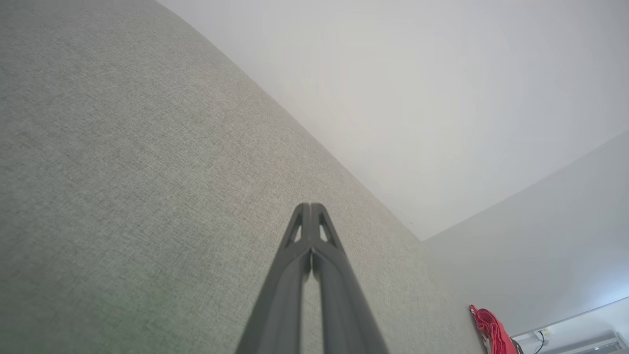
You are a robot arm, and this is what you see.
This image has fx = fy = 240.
Operator: 10 inches: is the garment at x=491, y=329 farther than that from the camera?
Robot: Yep.
Operator: the depth at the spot at x=211, y=30?
Robot: About 22.1 inches.
Operator: what depth is the spot at x=409, y=255 at
Robot: About 16.7 inches.
Operator: Does the spot at x=538, y=163 lie beyond 20 inches of the camera?
Robot: Yep.
Operator: Distance from the spot at x=552, y=104 to the garment at x=491, y=329?
Robot: About 20.7 inches.
